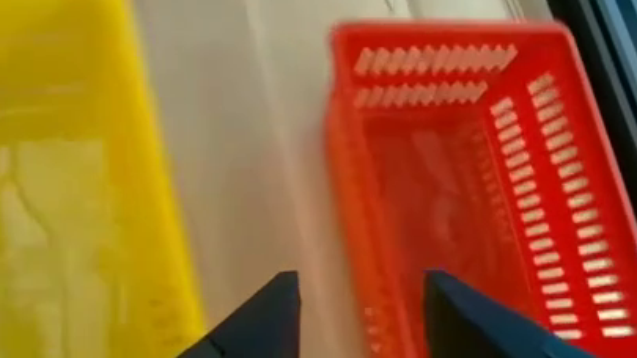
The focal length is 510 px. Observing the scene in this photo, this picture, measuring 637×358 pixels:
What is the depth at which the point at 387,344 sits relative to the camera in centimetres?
18.8

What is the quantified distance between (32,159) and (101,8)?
6.7 cm

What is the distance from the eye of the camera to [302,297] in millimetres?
212

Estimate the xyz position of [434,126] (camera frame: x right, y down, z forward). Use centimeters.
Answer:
(5.8, -2.6, 25.6)

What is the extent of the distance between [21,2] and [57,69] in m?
0.03

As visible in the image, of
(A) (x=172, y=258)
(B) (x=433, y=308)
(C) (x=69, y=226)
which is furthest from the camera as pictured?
(C) (x=69, y=226)

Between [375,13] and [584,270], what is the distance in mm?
161

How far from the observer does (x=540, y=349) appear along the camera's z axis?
0.228ft

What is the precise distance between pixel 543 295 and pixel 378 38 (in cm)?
14.3

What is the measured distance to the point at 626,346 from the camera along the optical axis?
20.4 cm

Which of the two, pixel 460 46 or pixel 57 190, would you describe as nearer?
pixel 57 190

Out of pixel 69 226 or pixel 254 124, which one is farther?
pixel 254 124

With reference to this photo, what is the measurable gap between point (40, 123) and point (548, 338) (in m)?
0.20

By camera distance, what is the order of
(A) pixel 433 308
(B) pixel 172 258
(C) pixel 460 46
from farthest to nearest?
(C) pixel 460 46 → (B) pixel 172 258 → (A) pixel 433 308

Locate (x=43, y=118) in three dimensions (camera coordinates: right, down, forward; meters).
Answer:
(-0.108, -0.024, 0.200)

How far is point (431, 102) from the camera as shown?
9.66 inches

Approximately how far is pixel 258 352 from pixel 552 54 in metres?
0.21

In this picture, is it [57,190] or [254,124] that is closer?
[57,190]

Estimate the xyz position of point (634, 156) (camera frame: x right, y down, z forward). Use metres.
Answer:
(0.174, -0.012, 0.280)

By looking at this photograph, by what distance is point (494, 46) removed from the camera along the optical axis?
222mm

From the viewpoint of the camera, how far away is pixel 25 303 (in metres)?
0.18

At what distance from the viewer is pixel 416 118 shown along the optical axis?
9.86 inches

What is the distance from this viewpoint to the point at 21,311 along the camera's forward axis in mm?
179
